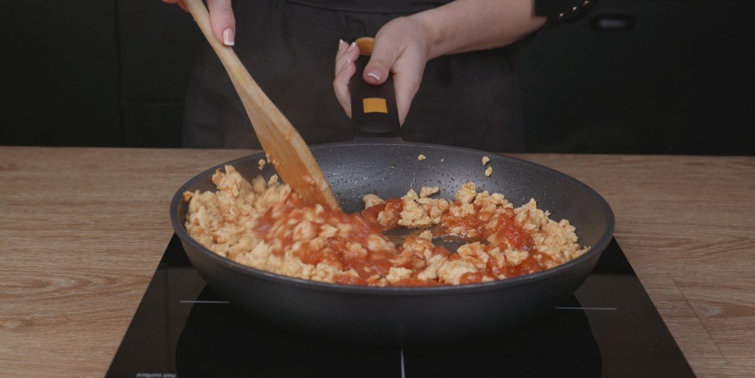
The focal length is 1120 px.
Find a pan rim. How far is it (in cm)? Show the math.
Location: (393, 291)
Endpoints: (173, 227), (611, 237)
Size in pixels = √((611 - 173)² + (237 - 227)²) = 438 px
Actual size ≈ 27.4 cm
Distance from the camera = focal length × actual size / size in pixels = 1120 × 27.4 / 438 = 70.1 cm
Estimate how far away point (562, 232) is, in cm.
87.9
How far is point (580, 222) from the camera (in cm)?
89.4
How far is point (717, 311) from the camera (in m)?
0.819
